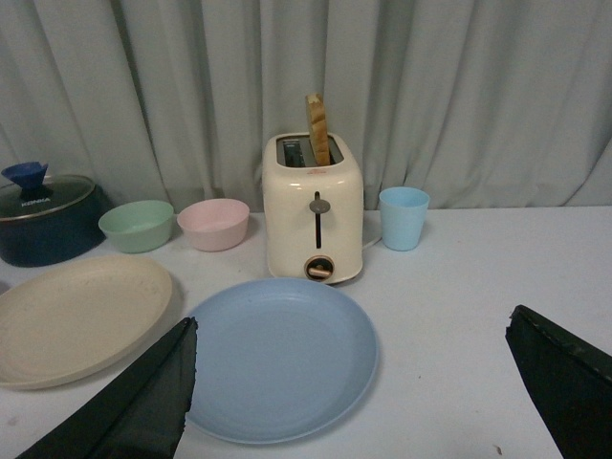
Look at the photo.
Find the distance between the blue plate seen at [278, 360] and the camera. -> 417 millimeters
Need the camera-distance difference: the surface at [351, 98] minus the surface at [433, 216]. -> -118 millimeters
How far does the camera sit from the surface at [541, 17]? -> 533 millimeters
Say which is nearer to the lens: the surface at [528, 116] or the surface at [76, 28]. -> the surface at [76, 28]
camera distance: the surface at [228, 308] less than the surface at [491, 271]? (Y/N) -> Y
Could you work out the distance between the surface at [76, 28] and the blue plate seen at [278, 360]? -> 535 millimeters
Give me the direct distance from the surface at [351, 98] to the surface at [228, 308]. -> 363 millimeters
